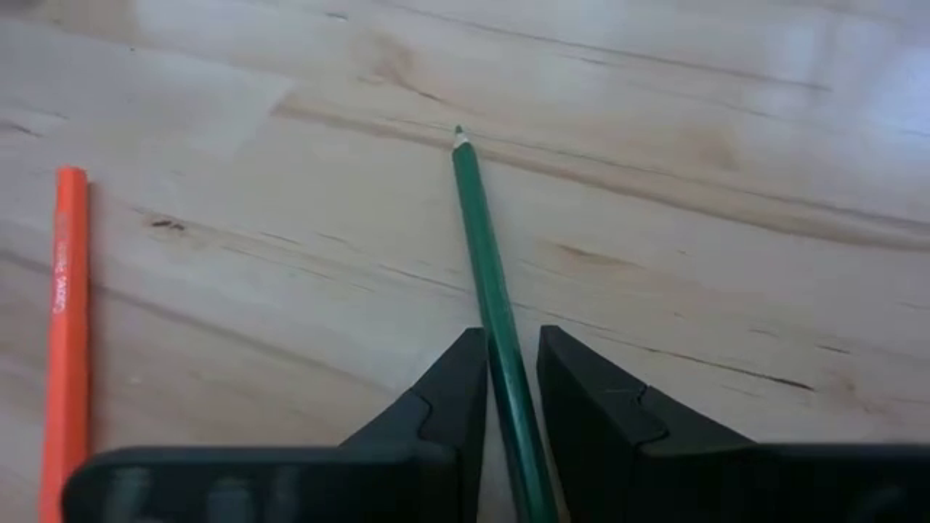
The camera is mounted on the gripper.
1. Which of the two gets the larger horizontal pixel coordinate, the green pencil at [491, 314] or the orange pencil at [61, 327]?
the green pencil
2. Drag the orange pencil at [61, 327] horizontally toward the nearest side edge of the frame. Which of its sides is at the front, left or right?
left
